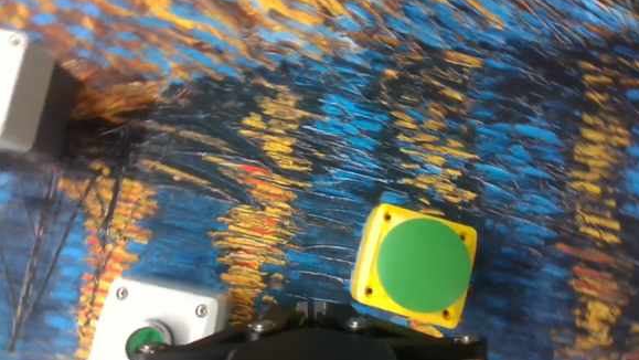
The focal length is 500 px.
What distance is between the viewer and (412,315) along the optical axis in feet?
1.070

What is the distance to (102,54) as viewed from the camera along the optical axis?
0.423 metres

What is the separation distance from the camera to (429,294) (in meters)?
0.319

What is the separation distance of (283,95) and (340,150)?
0.224 feet

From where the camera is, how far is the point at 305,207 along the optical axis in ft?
1.340

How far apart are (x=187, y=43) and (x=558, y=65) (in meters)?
0.322

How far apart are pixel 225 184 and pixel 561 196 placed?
0.278m

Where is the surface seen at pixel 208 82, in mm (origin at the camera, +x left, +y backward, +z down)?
(95, -422, -83)

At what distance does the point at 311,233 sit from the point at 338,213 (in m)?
0.027

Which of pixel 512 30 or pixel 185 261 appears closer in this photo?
pixel 185 261

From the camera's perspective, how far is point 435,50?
1.415 feet

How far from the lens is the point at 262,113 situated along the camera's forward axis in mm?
420

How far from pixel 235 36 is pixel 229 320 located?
0.775 feet

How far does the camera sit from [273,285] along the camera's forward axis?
0.398m

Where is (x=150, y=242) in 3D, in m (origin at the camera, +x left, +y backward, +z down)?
(0.135, -0.400, 0.050)

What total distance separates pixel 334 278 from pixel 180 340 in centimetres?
13.1

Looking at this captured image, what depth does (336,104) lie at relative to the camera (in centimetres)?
42.2

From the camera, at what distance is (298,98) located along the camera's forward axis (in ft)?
1.385

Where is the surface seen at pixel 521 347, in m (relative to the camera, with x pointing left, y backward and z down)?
(-0.159, -0.396, 0.132)

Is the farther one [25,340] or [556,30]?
[556,30]
